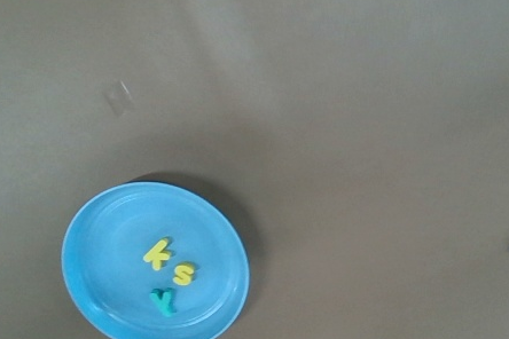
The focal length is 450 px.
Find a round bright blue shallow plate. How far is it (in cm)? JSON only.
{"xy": [115, 229], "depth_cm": 47.1}
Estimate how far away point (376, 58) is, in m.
0.416
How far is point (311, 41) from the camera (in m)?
0.414
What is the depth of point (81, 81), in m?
0.434
